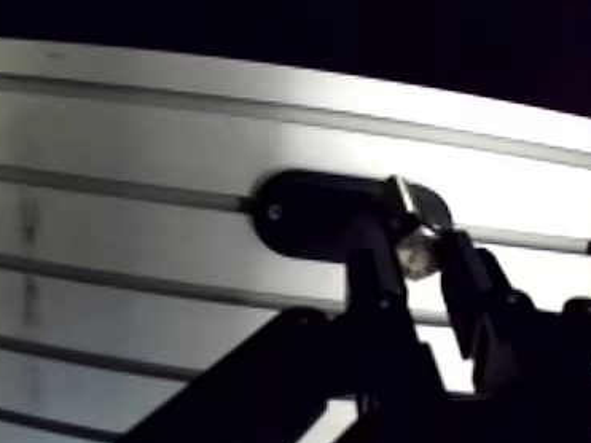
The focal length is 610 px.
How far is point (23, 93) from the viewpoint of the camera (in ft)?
0.991

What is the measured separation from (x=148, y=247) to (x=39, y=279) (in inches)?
2.68

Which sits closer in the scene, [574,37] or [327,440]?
[574,37]

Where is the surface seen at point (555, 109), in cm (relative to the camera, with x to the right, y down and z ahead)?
(14.5, -6.2, 31.6)

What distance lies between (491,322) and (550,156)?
22.6cm

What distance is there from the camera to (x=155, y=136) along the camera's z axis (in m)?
0.309

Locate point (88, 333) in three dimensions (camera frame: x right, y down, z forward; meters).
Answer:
(-0.116, 0.063, 0.325)

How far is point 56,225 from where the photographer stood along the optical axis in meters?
0.315

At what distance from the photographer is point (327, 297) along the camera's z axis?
0.327m

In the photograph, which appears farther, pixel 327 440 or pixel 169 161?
pixel 327 440

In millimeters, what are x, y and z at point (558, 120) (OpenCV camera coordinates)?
(146, -56, 315)

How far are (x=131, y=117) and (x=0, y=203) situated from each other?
9.0 cm

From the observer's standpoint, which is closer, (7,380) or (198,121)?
(198,121)

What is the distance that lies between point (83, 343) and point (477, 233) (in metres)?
0.229

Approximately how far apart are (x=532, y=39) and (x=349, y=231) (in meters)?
0.148

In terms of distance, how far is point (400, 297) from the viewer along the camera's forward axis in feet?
0.461

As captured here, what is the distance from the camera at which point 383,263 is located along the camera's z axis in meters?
0.157

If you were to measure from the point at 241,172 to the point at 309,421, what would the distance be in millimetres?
195

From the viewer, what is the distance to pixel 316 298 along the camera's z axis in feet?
1.075

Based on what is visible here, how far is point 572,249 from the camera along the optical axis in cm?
33.5

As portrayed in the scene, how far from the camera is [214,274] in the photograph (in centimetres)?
32.2
